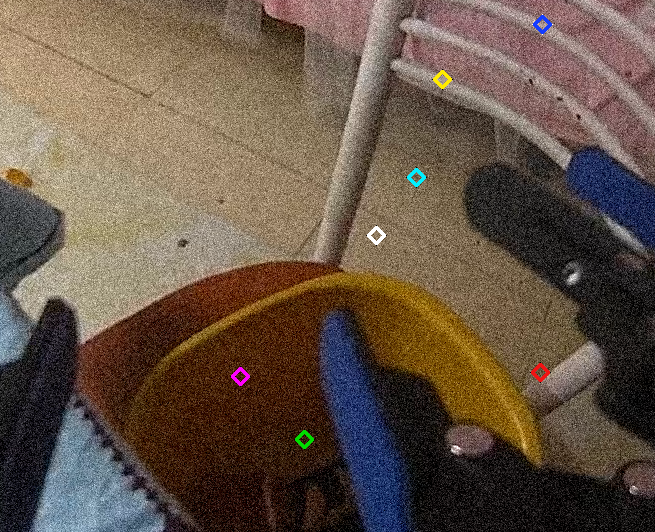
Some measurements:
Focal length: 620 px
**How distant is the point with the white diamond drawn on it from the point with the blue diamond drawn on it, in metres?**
0.850

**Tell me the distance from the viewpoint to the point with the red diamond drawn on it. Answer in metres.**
1.126

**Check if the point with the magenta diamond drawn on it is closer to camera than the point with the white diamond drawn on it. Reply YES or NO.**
YES

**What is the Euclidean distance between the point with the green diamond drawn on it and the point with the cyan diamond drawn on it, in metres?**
0.909

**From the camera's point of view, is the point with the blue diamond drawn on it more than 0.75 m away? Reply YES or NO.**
NO

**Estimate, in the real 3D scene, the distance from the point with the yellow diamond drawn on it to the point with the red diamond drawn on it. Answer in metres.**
0.804

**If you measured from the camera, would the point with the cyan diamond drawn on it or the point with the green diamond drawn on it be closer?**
point with the green diamond drawn on it

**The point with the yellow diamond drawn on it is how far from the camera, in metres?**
0.476

